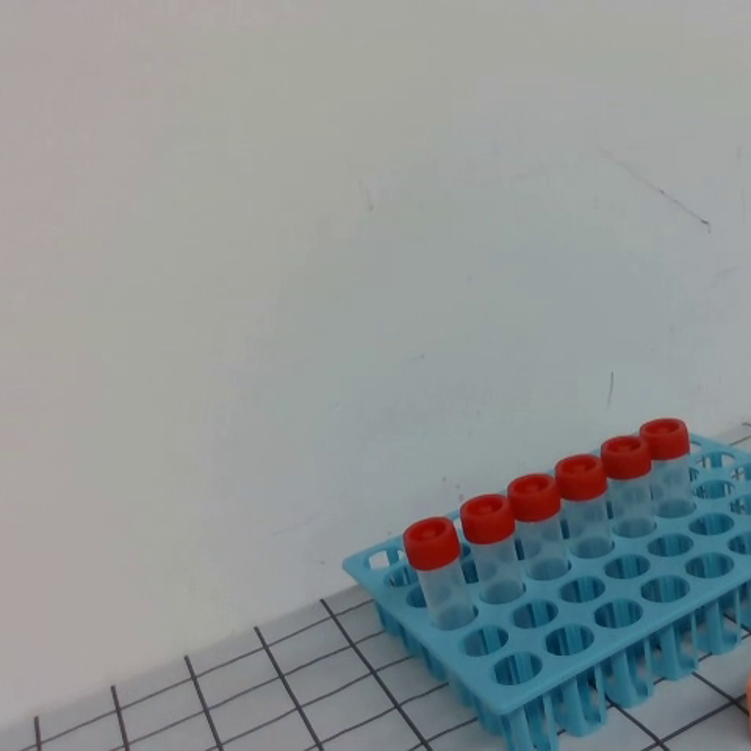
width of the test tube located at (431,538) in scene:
23 mm
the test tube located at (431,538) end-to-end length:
64 mm
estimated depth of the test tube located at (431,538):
513 mm
